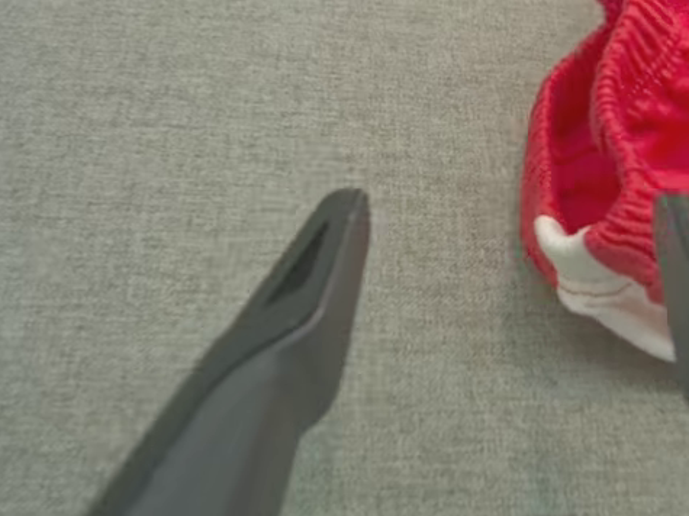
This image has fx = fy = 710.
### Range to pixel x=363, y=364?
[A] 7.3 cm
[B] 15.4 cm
[B]

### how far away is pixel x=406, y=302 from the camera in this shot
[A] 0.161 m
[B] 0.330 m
[A]

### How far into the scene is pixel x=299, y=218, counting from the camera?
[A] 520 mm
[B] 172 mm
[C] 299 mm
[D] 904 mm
[B]

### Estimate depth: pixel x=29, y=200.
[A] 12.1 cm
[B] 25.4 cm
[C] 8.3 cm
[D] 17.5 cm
[D]

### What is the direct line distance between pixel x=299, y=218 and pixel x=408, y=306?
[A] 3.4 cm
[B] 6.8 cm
[A]

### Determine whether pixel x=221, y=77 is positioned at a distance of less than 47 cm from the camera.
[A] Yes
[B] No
[A]

